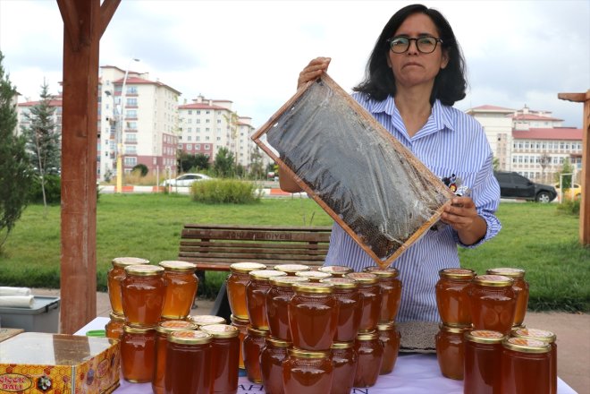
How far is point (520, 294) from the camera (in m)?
2.260
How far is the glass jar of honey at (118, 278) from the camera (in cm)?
228.1
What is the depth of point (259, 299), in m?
2.006
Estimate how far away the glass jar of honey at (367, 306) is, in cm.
205.7
